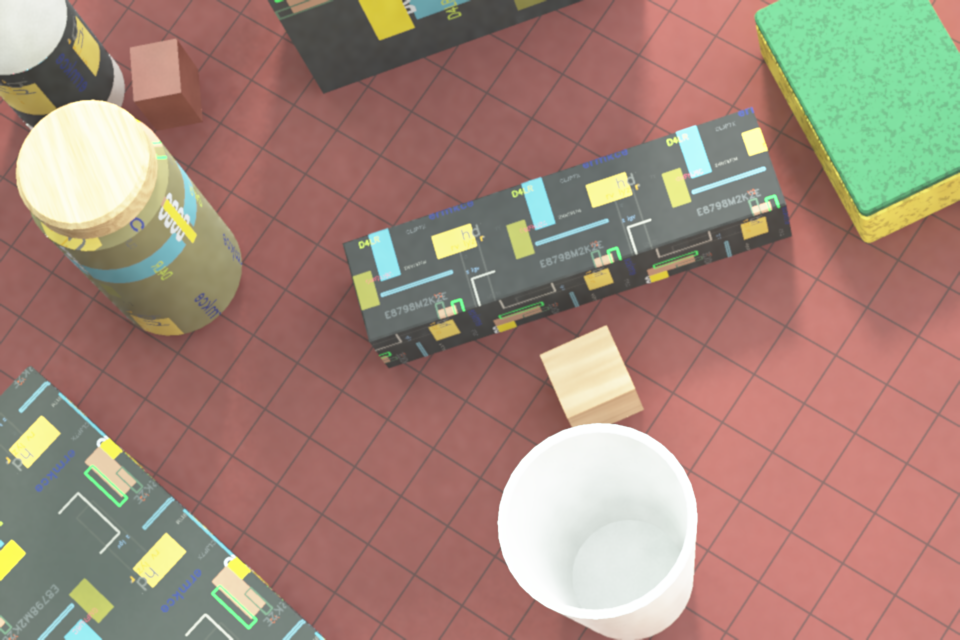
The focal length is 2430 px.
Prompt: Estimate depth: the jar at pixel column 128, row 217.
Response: About 973 mm.

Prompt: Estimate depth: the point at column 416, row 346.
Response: About 1049 mm.

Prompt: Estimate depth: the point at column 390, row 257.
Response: About 1040 mm.

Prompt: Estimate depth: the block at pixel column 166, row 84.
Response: About 1093 mm.

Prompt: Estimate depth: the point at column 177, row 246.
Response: About 1013 mm.

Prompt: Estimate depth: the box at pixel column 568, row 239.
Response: About 1028 mm.

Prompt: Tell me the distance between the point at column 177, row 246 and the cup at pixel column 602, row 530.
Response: About 213 mm.

